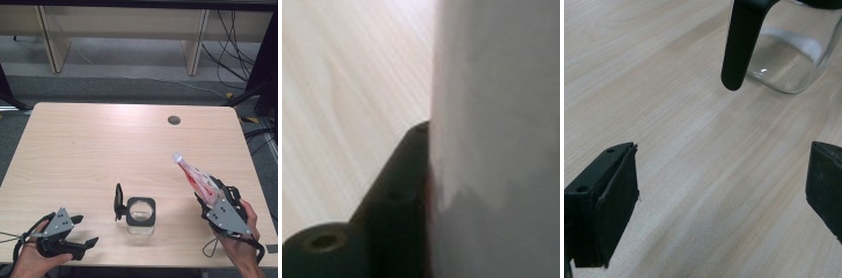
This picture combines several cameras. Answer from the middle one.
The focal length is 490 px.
Query: What is the distance between the point at (339, 57) and the point at (366, 5), measured point to point? In millimeters, please. Tell me briefly.
Result: Around 71 millimetres.
Query: i need the depth for the point at (377, 66)
In millimeters, please. Tell me briefly.
Result: Somewhere near 327 millimetres.
Query: Say the depth of the point at (328, 128). In millimeters, please. Answer in a sentence.
Result: It's 268 millimetres away.
Query: Where along the depth axis is the point at (328, 200), counting from the camera? In millimeters, please. Tell me briefly.
Result: Depth: 240 millimetres.
Query: For the point at (323, 48) and the point at (366, 5), which is farther from the camera? Answer in a sentence.
Result: I'd go with the point at (366, 5).
Query: What's the z-distance of the point at (352, 102) from the camera? In millimeters, please. Tell me briefly.
Result: About 291 millimetres from the camera.
